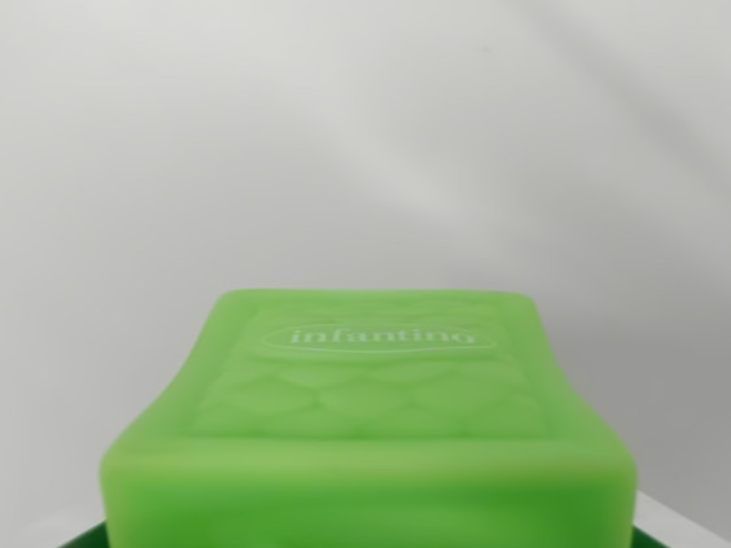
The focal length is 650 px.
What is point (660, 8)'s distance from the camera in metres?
0.201

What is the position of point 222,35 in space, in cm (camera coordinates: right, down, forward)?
(-4.4, -7.4, 20.6)

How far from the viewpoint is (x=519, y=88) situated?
8.20 inches

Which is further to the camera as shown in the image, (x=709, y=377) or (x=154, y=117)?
(x=709, y=377)

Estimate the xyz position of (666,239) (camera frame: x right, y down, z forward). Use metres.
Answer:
(0.102, -0.012, 0.220)

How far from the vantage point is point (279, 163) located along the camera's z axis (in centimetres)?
21.6

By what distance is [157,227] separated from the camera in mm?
223

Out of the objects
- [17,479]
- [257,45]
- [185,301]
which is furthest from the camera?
[17,479]

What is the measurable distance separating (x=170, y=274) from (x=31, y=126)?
0.208 feet

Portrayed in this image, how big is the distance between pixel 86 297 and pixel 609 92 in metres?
0.187

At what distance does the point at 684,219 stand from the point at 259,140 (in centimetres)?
14.4

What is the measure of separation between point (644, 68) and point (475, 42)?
0.054 meters

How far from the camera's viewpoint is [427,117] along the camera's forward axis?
21.1cm

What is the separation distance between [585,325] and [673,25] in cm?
10.1

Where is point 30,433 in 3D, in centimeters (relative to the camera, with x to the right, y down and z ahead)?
(-12.2, 5.8, 24.5)

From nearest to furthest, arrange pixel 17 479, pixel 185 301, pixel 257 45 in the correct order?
pixel 257 45, pixel 185 301, pixel 17 479

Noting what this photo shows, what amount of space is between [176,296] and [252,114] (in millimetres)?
68

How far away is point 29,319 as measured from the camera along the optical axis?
0.764 feet

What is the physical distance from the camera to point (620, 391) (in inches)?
9.29

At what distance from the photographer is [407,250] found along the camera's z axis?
22.4 centimetres

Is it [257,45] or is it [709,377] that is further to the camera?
[709,377]

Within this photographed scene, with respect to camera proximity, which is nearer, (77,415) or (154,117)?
(154,117)

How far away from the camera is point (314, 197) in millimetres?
219
